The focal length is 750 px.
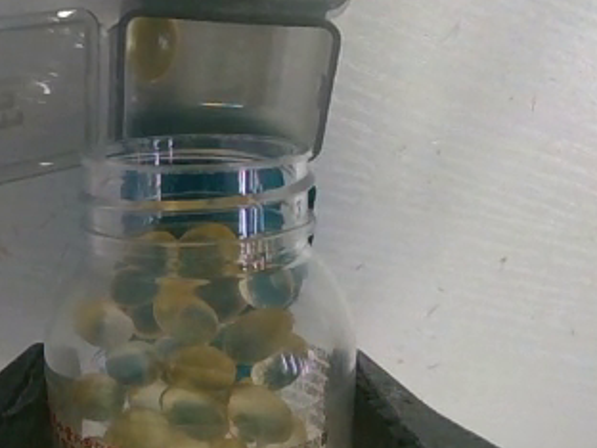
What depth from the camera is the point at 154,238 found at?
0.104 m

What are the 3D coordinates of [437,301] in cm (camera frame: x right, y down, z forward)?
(3.5, 2.0, 19.5)

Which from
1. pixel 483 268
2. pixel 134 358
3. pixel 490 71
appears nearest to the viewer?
pixel 134 358

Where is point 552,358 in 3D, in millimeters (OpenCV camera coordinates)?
(69, 37, 213)

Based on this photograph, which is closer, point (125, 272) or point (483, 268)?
point (125, 272)

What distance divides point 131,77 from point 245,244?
0.043 metres

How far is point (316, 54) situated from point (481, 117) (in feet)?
0.170

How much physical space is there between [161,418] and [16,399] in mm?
23

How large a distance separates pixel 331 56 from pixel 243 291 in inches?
2.03

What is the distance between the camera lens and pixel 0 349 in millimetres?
178

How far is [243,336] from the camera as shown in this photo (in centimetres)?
10.2

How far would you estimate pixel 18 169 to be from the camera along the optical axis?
122 mm

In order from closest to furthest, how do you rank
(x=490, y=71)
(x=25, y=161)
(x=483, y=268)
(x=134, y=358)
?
(x=134, y=358) → (x=25, y=161) → (x=490, y=71) → (x=483, y=268)

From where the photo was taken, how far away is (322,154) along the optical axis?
0.166 meters

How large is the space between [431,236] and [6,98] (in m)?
0.106

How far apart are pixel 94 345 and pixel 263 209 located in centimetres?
3.1

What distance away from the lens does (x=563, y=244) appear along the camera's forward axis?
19.2 centimetres

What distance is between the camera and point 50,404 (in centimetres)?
11.3

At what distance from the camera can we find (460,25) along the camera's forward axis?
15.8cm

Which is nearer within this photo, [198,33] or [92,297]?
[92,297]

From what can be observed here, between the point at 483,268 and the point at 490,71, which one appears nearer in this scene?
the point at 490,71

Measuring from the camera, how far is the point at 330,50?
134 millimetres

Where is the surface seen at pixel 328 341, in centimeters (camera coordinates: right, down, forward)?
(0.4, 1.8, 11.2)
